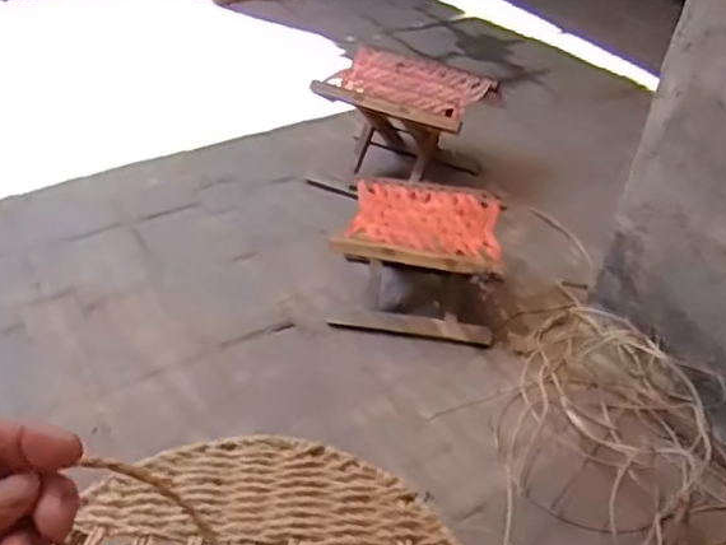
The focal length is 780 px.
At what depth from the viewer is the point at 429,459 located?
3.805 feet

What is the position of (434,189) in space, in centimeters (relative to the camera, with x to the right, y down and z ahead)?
(13.0, -15.1, 142.2)

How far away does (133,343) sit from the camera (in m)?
1.29

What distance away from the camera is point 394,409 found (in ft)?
4.02

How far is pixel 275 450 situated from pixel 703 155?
0.89 metres

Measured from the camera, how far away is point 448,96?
1659 mm

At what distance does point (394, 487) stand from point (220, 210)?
3.870 feet

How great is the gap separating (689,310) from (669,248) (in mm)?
103

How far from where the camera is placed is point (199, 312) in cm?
136.9

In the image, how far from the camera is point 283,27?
100.32 inches

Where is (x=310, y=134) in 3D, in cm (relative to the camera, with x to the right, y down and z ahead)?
(-12.4, -32.3, 184.3)

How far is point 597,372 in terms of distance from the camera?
1317mm

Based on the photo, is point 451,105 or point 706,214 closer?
point 706,214

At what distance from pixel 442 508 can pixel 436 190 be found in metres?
0.58

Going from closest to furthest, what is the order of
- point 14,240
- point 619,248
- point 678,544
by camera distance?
point 678,544
point 619,248
point 14,240

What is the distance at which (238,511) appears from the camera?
18.77 inches

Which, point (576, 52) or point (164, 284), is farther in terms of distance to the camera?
point (576, 52)

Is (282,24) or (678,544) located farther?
(282,24)

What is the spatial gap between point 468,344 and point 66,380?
2.164 ft

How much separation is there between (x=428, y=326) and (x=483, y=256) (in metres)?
0.17

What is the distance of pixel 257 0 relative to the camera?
2.62 meters

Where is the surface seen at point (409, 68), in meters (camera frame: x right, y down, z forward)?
(0.101, -0.446, 1.722)

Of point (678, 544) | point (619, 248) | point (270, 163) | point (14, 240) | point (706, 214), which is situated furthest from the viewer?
point (270, 163)
